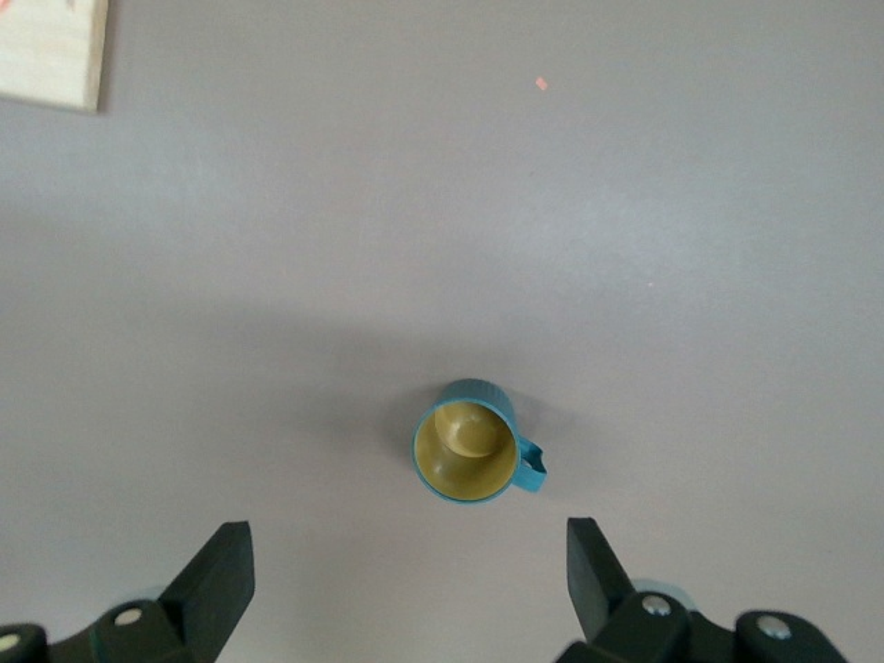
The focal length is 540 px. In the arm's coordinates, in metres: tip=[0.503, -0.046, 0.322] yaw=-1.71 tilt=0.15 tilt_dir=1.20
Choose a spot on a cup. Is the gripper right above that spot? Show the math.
Cup: pixel (471, 452)
Spot straight below the gripper: (483, 369)
Offset right in the picture ≈ -0.011 m
Offset up in the picture ≈ -0.073 m
Picture right, in the arm's axes = (cos(yaw), sin(yaw)) = (cos(-1.71), sin(-1.71)) = (-0.139, -0.990)
Picture up, in the arm's axes = (-sin(yaw), cos(yaw)) = (0.990, -0.139)
Move = offset right * picture right + offset up * picture up = -0.011 * (-0.139, -0.990) + (-0.073) * (0.990, -0.139) = (-0.071, 0.021) m
Target = tip + move = (0.503, -0.046) + (-0.071, 0.021) = (0.432, -0.025) m
Distance to move = sqrt((-0.071)^2 + 0.021^2) = 0.074 m
Lined up (within 0.02 m)? 0.074 >= 0.02, so no
